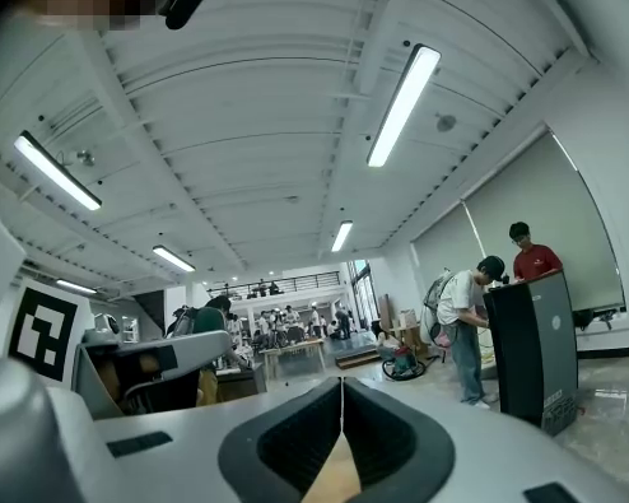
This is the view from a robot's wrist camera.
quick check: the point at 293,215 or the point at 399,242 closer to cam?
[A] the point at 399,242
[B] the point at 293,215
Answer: [B] the point at 293,215
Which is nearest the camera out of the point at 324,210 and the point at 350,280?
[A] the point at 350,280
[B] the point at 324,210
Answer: [B] the point at 324,210
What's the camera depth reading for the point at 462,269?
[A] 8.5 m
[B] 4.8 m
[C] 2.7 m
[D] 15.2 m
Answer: [C] 2.7 m
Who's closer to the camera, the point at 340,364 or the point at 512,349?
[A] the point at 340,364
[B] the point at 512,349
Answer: [B] the point at 512,349
